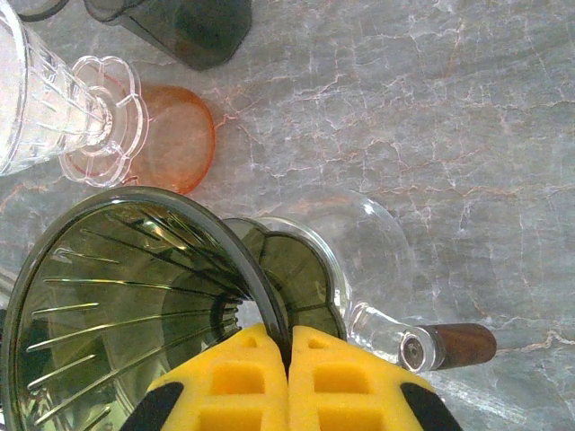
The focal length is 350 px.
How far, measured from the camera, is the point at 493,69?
22.6 centimetres

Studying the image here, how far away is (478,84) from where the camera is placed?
0.23 m

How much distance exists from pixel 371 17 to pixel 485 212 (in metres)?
0.16

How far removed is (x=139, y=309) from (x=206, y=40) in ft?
0.75

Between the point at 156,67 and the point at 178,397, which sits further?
the point at 156,67

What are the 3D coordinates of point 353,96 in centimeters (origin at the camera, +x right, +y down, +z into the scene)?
(4.7, -8.8, 26.6)

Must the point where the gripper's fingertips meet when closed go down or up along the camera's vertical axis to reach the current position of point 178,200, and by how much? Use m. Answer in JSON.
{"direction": "up", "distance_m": 0.038}

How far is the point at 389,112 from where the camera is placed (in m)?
0.25

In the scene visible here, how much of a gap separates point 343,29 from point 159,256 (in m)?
0.23

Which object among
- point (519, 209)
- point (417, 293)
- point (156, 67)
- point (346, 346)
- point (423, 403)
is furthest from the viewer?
point (156, 67)

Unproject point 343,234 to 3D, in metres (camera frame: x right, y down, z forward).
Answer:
(0.040, 0.017, 0.269)

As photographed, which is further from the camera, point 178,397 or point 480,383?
point 480,383

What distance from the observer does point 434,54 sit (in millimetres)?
242

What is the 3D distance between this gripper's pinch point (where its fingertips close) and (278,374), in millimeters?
28

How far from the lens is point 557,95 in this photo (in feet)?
0.70

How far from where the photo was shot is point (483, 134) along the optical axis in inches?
9.00

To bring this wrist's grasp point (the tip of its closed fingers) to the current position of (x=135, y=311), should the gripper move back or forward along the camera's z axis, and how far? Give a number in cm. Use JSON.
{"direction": "forward", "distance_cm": 5.1}

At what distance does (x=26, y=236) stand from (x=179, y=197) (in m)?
0.47

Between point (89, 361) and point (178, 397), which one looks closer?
point (178, 397)

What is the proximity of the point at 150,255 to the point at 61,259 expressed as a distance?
29 millimetres

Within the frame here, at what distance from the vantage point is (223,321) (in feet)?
0.55

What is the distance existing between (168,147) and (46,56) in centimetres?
16.1

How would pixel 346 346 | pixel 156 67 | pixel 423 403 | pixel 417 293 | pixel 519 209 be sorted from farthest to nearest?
pixel 156 67 → pixel 417 293 → pixel 519 209 → pixel 346 346 → pixel 423 403

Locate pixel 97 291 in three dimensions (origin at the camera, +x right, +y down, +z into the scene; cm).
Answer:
(-7.5, 3.0, 13.4)

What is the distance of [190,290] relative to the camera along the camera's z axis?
15.6 centimetres

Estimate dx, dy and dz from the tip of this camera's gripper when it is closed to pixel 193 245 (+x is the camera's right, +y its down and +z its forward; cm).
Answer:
(-3.7, -2.3, 3.9)

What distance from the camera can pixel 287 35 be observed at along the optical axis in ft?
0.95
